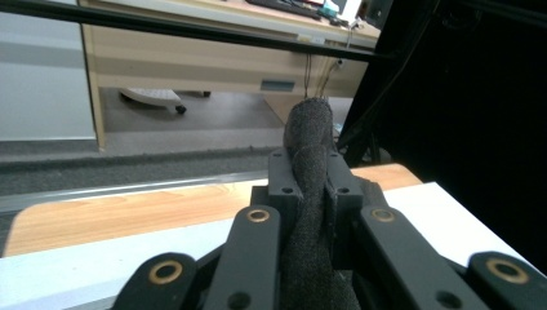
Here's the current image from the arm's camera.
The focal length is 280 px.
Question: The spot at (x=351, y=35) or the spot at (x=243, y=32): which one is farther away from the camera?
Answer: The spot at (x=351, y=35).

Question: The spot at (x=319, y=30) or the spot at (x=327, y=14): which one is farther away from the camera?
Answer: The spot at (x=327, y=14).

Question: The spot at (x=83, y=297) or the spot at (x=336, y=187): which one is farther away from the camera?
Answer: The spot at (x=83, y=297).

